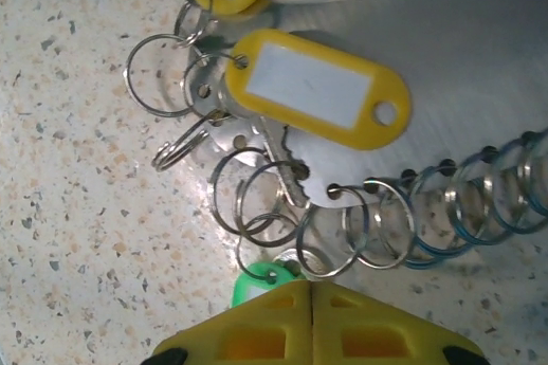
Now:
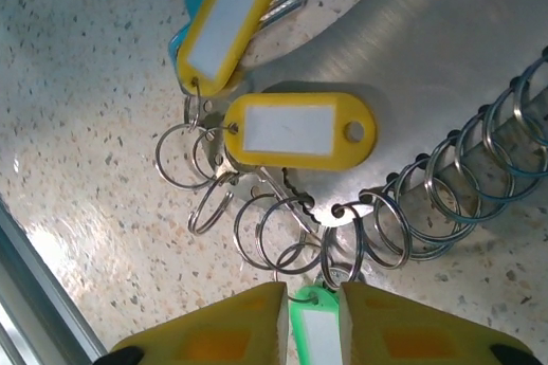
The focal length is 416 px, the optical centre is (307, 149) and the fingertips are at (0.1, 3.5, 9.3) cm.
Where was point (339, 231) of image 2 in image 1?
[322, 213]
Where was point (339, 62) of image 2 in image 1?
[389, 33]
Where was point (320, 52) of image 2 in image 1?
[371, 14]
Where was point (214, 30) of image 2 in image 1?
out of view
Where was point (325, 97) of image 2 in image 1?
[364, 65]
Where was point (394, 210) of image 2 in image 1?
[408, 209]
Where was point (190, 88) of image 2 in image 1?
out of view
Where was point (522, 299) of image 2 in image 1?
[487, 329]
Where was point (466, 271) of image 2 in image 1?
[443, 288]
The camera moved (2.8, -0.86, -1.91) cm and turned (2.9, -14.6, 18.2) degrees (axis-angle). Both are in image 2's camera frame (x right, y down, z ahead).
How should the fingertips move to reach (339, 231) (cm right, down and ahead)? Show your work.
Same point in image 1: (322, 213)
Lens distortion: small
Corrected for the turn = (322, 213) rotated by (-2.9, 14.6, -18.2) degrees = (455, 212)
Disparity in x = 455 - 339 = 116 px
Pixels from centre = 455 - 307 = 148 px
Depth = (focal length * move right - pixels from centre * move ahead) / disparity = (416 * 2.8 - 148 * (-1.91)) / 116 = (1164.8 - (-282.68)) / 116 = 1447.48 / 116 = 12.5 cm
Right of the camera = (x - centre x) * depth / focal length = (339 - 307) * 12.5 / 416 = 1.0 cm
Down from the camera = (y - centre y) * depth / focal length = (231 - 149) * 12.5 / 416 = 2.5 cm
Offset = (right, down, depth) - fingertips = (1.0, 2.5, 12.5) - (0.1, 3.5, 9.3) = (0.9, -1.0, 3.2) cm
If I closed now, would that point be between the fingertips? no
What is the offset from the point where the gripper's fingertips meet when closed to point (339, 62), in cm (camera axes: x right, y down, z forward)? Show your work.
Same point in image 1: (389, 33)
Lens distortion: small
Corrected for the turn = (389, 33) rotated by (-2.9, 14.6, -18.2) degrees = (462, 9)
Disparity in x = 462 - 339 = 123 px
Pixels from centre = 462 - 307 = 155 px
Depth = (focal length * move right - pixels from centre * move ahead) / disparity = (416 * 2.8 - 155 * (-1.91)) / 123 = (1164.8 - (-296.05)) / 123 = 1460.85 / 123 = 11.9 cm
Right of the camera = (x - centre x) * depth / focal length = (339 - 307) * 11.9 / 416 = 0.9 cm
Down from the camera = (y - centre y) * depth / focal length = (62 - 149) * 11.9 / 416 = -2.5 cm
Offset = (right, down, depth) - fingertips = (0.9, -2.5, 11.9) - (0.1, 3.5, 9.3) = (0.8, -6.0, 2.6) cm
If I closed now, would that point be between the fingertips? no
